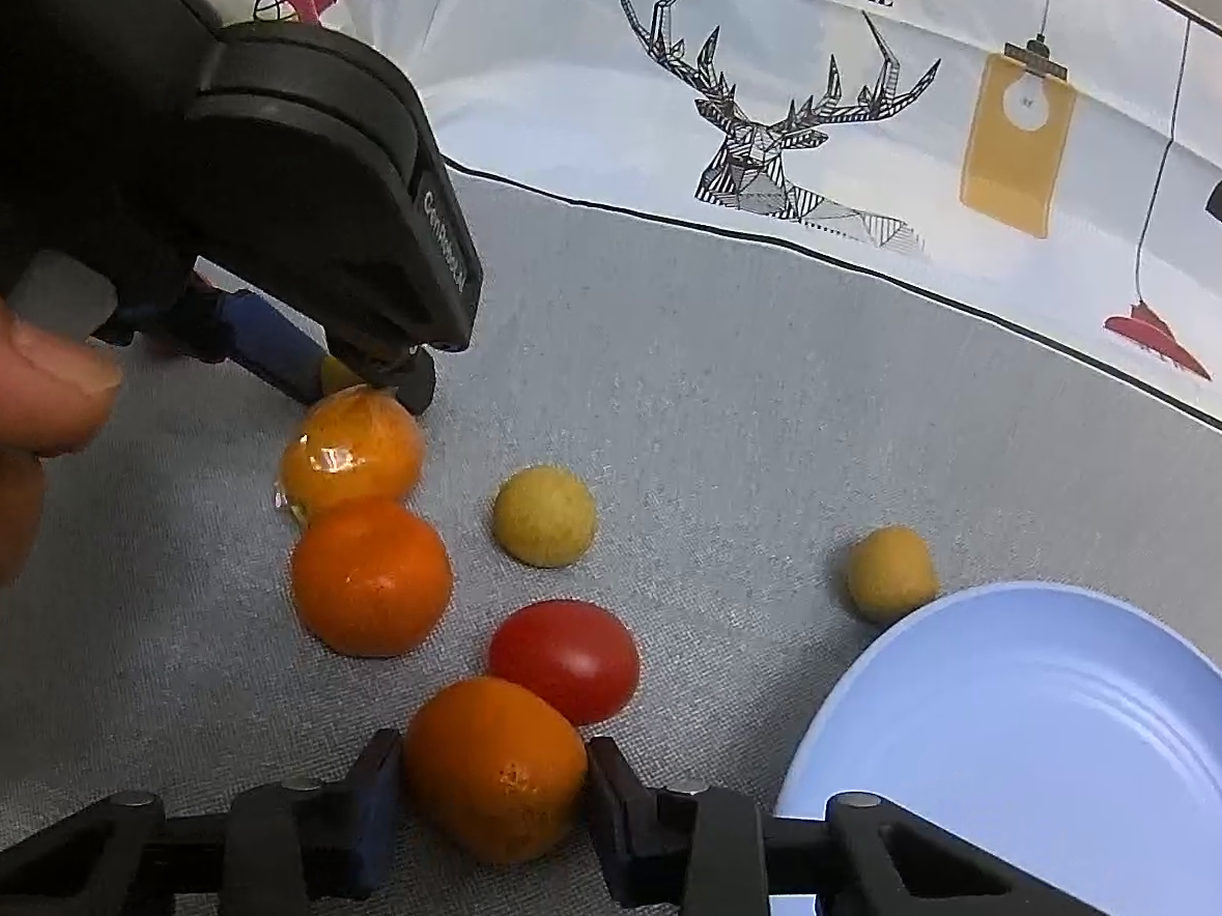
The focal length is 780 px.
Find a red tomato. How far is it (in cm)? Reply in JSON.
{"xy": [566, 658], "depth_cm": 16.5}
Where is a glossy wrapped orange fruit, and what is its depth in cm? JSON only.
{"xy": [352, 456], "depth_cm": 19.2}
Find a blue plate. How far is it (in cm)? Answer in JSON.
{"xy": [1127, 724], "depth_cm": 16.4}
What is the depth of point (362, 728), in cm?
17.3
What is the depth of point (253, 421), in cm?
23.4
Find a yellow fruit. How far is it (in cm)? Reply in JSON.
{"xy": [542, 528], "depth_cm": 19.5}
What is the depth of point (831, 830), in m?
0.085
